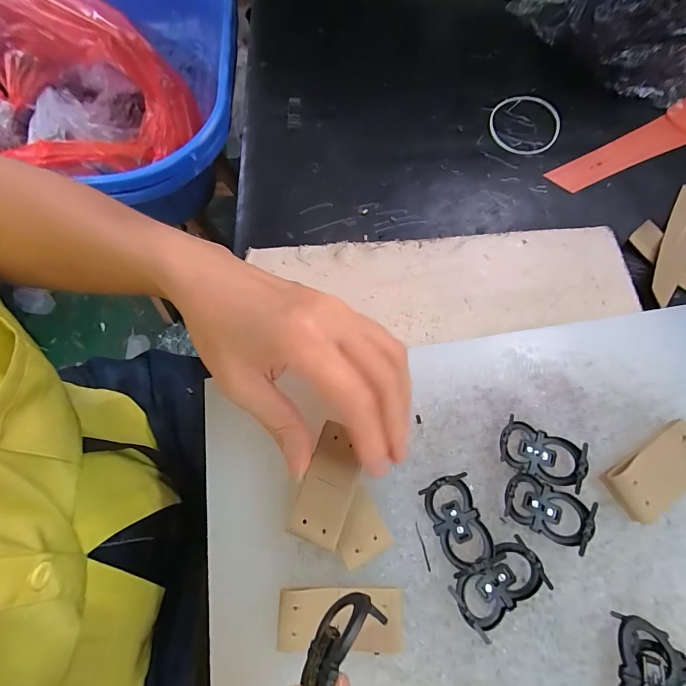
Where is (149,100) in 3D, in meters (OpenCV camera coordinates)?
(-0.229, -0.288, 0.433)

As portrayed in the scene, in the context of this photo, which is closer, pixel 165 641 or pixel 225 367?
pixel 225 367

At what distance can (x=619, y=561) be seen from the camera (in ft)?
0.65

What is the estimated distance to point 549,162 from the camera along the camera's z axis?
35.2cm

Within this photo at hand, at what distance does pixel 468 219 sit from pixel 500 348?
14.5 cm

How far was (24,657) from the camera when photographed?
18.4 cm

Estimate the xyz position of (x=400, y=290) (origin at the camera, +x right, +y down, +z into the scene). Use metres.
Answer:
(0.044, -0.040, 0.279)

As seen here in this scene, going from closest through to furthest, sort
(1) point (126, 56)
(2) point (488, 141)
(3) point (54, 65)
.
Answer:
1. (2) point (488, 141)
2. (1) point (126, 56)
3. (3) point (54, 65)

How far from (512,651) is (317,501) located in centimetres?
12.3

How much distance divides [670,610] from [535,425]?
0.356 feet

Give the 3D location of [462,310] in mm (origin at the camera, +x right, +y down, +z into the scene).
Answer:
(90, -24, 274)

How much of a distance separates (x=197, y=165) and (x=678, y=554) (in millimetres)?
511

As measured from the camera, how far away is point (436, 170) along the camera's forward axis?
350mm

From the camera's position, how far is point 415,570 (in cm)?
19.8

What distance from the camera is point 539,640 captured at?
0.609ft

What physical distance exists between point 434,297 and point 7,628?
30.5 cm

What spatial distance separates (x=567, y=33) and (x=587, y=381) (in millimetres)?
361

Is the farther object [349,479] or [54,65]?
[54,65]

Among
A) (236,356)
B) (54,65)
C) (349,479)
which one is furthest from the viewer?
(54,65)

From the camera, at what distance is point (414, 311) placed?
0.892ft

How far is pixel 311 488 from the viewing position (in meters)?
0.20

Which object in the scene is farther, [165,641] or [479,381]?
[165,641]

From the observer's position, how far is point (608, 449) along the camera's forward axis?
217 millimetres
